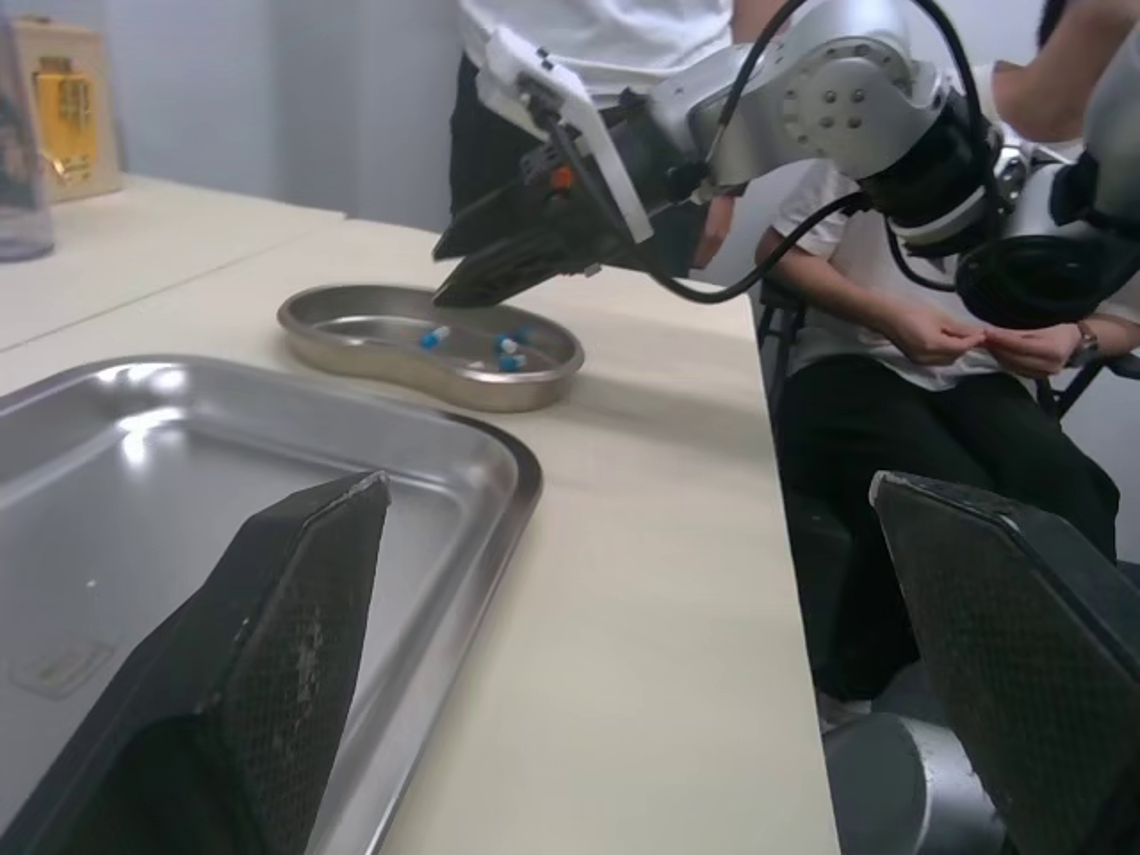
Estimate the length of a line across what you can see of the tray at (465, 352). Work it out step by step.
Physical span: about 16.2 cm
Endpoints: (279, 318), (573, 373)
Span in pixels = sqrt((573 - 279)^2 + (373 - 318)^2) = 299 px
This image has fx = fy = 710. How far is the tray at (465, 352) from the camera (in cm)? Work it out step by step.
Depth = focal length * physical span / span in pixels = 710 * 16.2 / 299 = 38.5 cm
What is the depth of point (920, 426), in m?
0.916
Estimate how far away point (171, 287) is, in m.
0.459
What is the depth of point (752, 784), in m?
0.196
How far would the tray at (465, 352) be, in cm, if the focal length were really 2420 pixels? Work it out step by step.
Depth = focal length * physical span / span in pixels = 2420 * 16.2 / 299 = 131.1 cm
